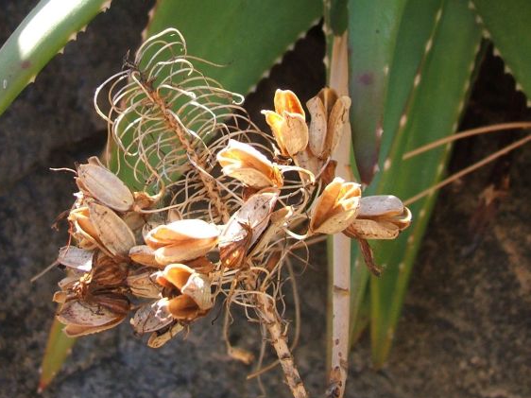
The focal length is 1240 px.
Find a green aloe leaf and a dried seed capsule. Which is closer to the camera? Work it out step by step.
Green aloe leaf: pixel (54, 354), depth ≈ 75.4 cm
Dried seed capsule: pixel (246, 228), depth ≈ 51.3 cm
Depths: 51.3 < 75.4
Answer: dried seed capsule
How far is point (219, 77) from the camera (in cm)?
72.6
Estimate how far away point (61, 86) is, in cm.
88.9
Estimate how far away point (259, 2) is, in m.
0.734
